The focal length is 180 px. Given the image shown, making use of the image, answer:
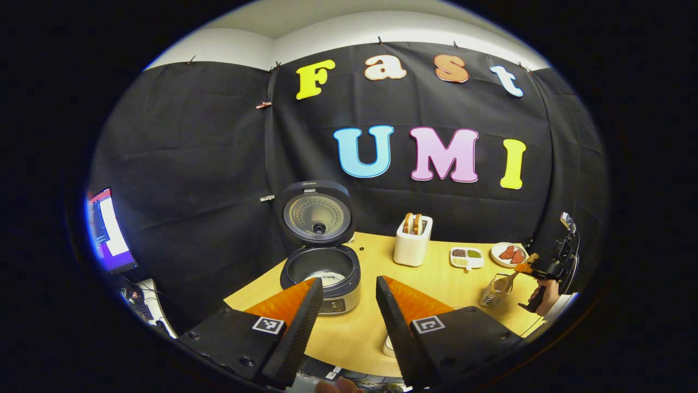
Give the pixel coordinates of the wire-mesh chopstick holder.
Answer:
[496, 291]

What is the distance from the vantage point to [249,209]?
978 millimetres

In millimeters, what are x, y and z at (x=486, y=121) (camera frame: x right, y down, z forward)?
(674, -431, 577)

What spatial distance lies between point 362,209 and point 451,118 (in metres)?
0.760

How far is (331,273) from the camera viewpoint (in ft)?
1.823

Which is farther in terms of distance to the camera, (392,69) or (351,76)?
(351,76)

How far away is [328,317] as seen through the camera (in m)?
0.413

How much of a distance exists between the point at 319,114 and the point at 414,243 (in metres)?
0.915

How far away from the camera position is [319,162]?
101.0 cm

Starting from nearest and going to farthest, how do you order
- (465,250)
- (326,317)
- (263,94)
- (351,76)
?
(326,317) < (465,250) < (351,76) < (263,94)

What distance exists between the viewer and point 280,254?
1.216m

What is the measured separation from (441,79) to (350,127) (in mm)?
607

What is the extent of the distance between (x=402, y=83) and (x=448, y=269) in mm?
1031

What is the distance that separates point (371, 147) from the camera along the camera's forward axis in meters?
0.877

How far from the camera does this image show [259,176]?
1.041 m

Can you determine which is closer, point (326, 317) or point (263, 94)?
point (326, 317)

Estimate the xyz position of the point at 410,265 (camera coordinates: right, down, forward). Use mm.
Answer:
(251, 309, 638)

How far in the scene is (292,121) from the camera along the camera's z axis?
976 mm
